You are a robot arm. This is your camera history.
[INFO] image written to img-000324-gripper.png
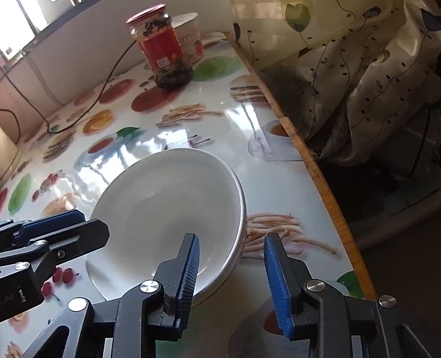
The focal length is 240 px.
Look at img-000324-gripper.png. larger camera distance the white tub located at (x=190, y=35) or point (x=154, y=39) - The white tub located at (x=190, y=35).
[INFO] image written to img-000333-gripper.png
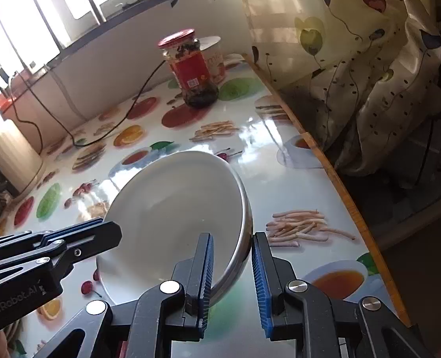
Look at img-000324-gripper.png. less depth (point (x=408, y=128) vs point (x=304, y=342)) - Point (x=304, y=342).
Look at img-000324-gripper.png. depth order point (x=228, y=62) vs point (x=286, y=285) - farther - Point (x=228, y=62).
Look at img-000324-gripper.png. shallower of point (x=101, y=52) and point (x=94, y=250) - Point (x=94, y=250).
